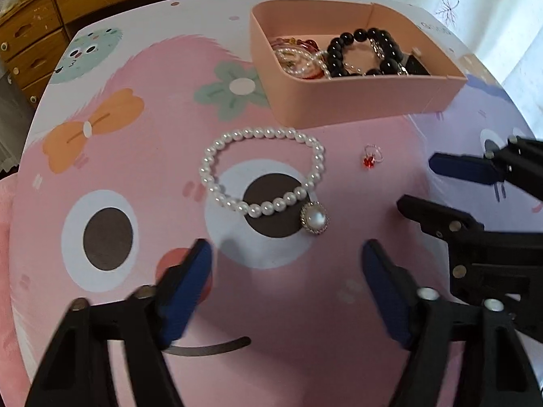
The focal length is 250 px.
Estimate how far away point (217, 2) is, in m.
0.268
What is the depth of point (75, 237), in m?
0.120
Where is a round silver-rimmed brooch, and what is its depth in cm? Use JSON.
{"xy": [313, 214], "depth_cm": 14.1}
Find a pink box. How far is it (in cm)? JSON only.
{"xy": [299, 102], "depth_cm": 15.1}
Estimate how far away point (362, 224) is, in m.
0.148
